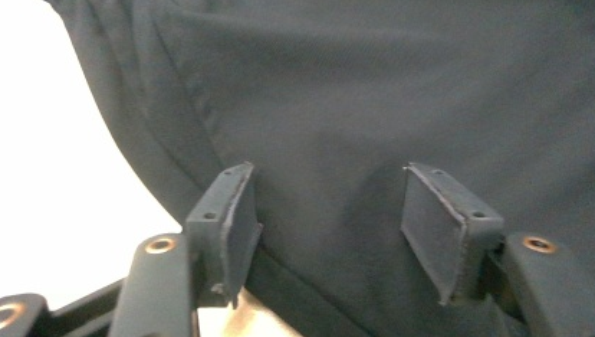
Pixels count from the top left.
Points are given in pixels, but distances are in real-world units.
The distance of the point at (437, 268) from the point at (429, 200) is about 18 mm.
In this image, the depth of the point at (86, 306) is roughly 61 mm.
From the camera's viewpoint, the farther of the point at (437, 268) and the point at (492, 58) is the point at (492, 58).
